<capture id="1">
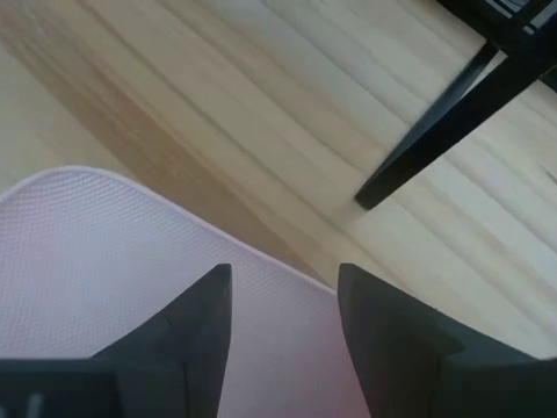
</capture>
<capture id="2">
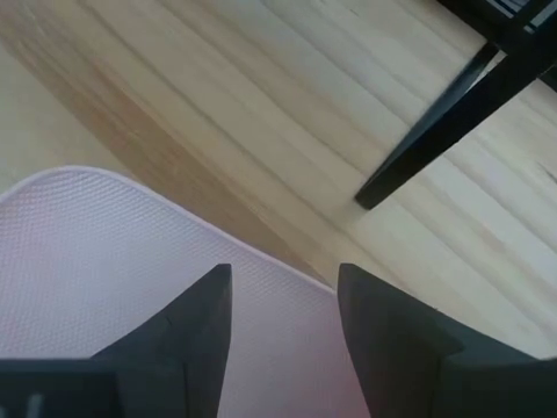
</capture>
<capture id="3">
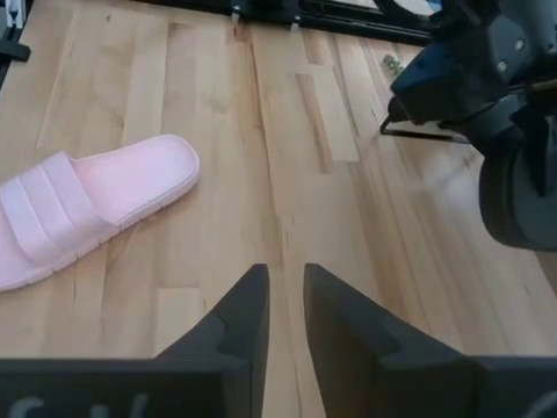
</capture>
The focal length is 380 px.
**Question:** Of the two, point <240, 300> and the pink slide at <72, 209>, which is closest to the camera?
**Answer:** point <240, 300>

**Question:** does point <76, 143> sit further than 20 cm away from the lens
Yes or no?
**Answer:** yes

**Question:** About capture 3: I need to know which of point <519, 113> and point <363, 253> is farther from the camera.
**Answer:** point <363, 253>

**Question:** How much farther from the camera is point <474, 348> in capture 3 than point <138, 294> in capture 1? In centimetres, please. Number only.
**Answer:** 30.7

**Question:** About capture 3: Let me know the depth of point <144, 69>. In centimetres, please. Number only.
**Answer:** 52.8

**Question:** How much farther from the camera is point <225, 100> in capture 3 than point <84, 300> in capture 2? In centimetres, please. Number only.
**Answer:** 41.9

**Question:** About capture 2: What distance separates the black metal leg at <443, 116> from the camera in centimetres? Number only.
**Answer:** 14.6

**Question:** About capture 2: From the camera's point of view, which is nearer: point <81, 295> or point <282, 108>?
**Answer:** point <81, 295>

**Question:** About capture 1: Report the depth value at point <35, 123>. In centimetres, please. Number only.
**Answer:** 16.9

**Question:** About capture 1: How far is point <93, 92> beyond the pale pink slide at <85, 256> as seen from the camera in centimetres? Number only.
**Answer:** 6.1

